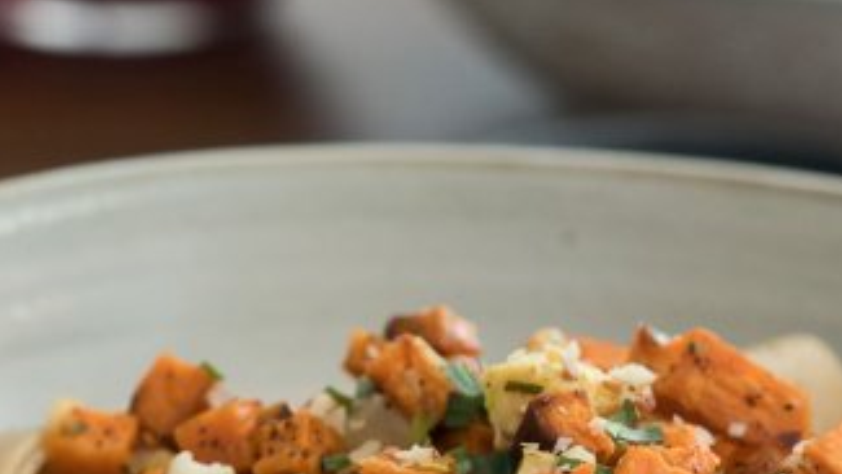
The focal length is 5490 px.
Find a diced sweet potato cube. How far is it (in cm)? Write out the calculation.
Pixel: (724, 395)
Opposite edges: (636, 335), (799, 441)
Size in pixels = sqrt((799 - 636)**2 + (441 - 335)**2) = 194 px
Actual size ~ 2.2 cm
Distance from the camera = focal length * actual size / size in pixels = 5490 * 2.2 / 194 = 62.3 cm
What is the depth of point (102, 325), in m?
0.704
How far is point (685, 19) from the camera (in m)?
0.859
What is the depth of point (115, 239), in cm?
70.6
